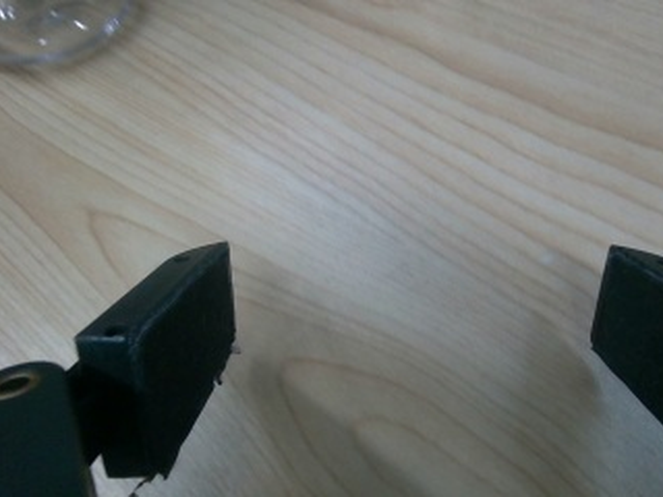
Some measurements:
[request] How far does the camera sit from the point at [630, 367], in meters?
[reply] 0.077 meters
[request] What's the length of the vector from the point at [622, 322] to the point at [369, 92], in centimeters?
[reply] 10.6 centimeters
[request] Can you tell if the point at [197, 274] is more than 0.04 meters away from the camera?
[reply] yes
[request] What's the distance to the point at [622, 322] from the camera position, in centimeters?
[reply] 7.9 centimeters
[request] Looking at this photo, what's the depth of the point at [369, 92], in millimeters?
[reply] 151 millimeters
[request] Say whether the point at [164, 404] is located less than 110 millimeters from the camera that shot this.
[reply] yes
